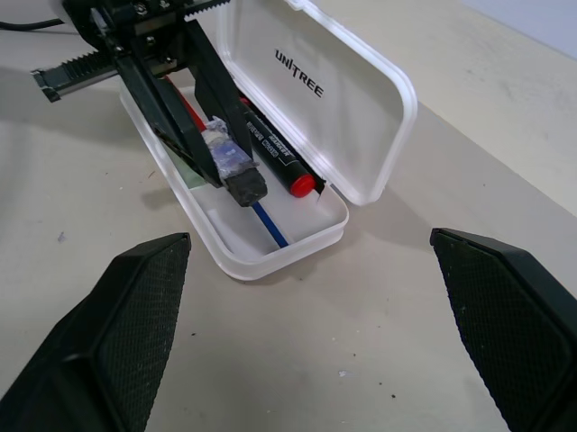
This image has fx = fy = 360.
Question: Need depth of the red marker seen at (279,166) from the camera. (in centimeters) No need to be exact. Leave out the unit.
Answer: 23

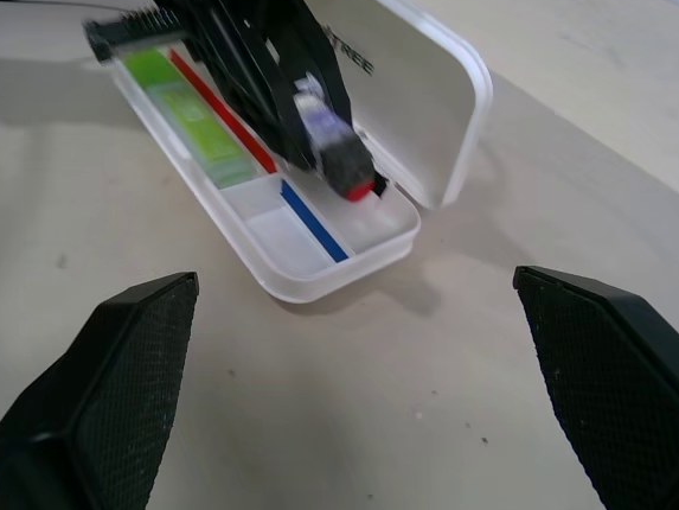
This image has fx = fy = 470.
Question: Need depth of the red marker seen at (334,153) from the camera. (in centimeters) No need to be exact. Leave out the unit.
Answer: 15

